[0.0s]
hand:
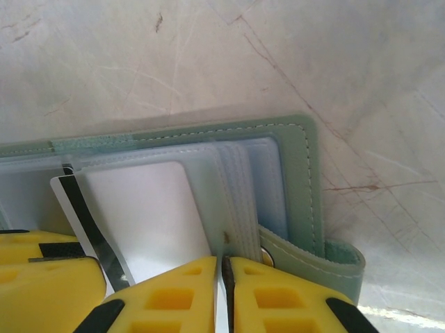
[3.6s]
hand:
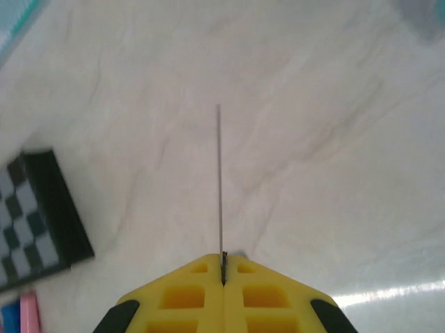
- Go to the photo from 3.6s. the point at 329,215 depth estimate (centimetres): 25
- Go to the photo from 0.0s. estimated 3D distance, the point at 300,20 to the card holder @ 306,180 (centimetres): 4
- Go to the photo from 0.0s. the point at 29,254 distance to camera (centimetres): 10
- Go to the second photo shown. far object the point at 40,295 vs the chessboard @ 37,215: point at 40,295
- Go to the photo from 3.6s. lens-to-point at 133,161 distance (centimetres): 34
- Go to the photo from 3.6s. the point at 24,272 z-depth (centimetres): 42
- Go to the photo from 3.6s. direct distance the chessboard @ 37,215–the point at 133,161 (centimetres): 17
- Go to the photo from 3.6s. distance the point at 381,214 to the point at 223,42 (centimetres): 21
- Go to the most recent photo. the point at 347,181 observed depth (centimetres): 24
